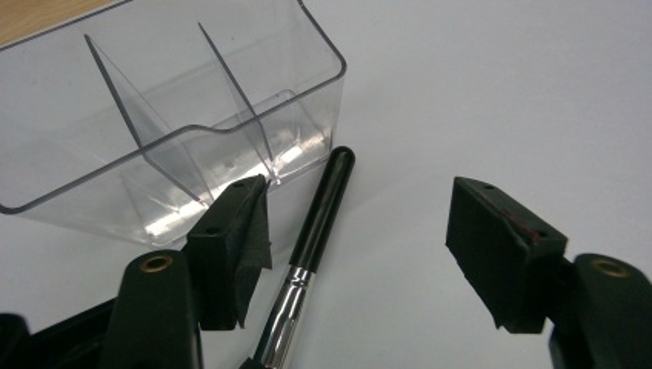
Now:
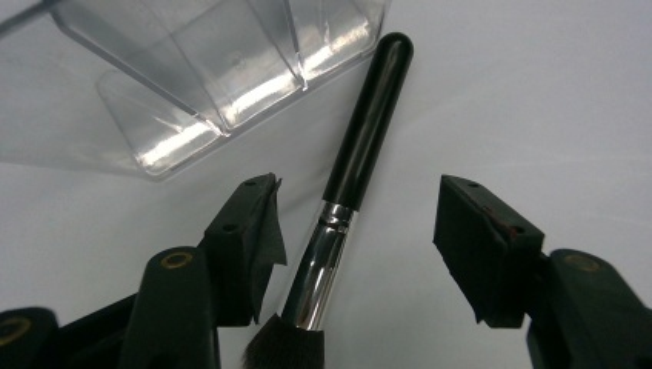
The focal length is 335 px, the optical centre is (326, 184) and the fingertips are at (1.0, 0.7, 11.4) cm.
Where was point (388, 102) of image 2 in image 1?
[337, 193]
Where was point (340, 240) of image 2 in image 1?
[302, 295]
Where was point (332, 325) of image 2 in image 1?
out of view
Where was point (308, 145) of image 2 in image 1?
[279, 224]
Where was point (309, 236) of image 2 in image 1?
[276, 295]
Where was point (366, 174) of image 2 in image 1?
[321, 246]
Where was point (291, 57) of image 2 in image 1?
[267, 158]
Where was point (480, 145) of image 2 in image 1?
[408, 224]
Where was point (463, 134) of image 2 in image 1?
[395, 216]
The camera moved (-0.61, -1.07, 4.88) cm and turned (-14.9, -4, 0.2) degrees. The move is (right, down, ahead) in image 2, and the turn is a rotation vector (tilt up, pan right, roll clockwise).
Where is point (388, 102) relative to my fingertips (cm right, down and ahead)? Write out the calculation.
Same point in image 1: (337, 193)
Lens distortion: small
Without the rotation = (337, 193) rotated by (14.9, 4, -0.2) degrees = (361, 104)
Disparity in x = 361 - 388 = -27 px
Pixels from centre = 361 - 326 = 35 px
Depth = (focal length * move right - pixels from centre * move ahead) / disparity = (335 * (-0.61) - 35 * 4.88) / (-27) = (-204.35 - 170.8) / (-27) = -375.15 / (-27) = 13.9 cm
Right of the camera = (x - centre x) * depth / focal length = (388 - 326) * 13.9 / 335 = 2.6 cm
Down from the camera = (y - centre y) * depth / focal length = (102 - 184) * 13.9 / 335 = -3.4 cm
Offset = (right, down, depth) - fingertips = (2.6, -3.4, 13.9) - (1.0, 0.7, 11.4) = (1.6, -4.1, 2.5) cm
Is that point where the fingertips would close? no
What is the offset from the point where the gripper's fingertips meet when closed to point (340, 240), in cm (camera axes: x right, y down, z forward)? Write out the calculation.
Same point in image 1: (302, 295)
Lens distortion: small
Without the rotation = (302, 295) rotated by (14.9, 4, -0.2) degrees = (326, 204)
Disparity in y = 204 - 240 = -36 px
Pixels from centre = 204 - 184 = 20 px
Depth = (focal length * move down - pixels from centre * move ahead) / disparity = (335 * (-1.07) - 20 * 4.88) / (-36) = (-358.45 - 97.6) / (-36) = -456.05 / (-36) = 12.7 cm
Right of the camera = (x - centre x) * depth / focal length = (340 - 326) * 12.7 / 335 = 0.5 cm
Down from the camera = (y - centre y) * depth / focal length = (240 - 184) * 12.7 / 335 = 2.1 cm
Offset = (right, down, depth) - fingertips = (0.5, 2.1, 12.7) - (1.0, 0.7, 11.4) = (-0.5, 1.4, 1.3) cm
Is that point where the fingertips would close? maybe
